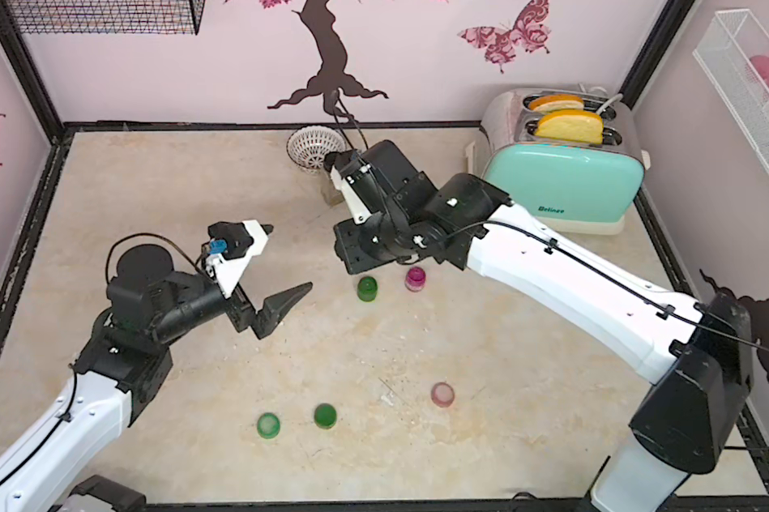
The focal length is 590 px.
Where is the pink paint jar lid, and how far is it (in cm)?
(442, 394), 87.7 cm
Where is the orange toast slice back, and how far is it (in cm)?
(549, 102), 98.7 cm
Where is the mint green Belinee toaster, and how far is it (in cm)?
(569, 159), 97.0 cm
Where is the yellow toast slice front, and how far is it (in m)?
(578, 126), 0.953 m
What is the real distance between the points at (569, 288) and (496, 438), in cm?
44.8
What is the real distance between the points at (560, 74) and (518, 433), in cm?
70.1
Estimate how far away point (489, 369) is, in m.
0.904
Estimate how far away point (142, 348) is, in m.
0.638
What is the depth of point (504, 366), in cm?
90.4
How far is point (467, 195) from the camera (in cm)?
56.1
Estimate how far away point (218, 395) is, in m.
0.882
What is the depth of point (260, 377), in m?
0.898
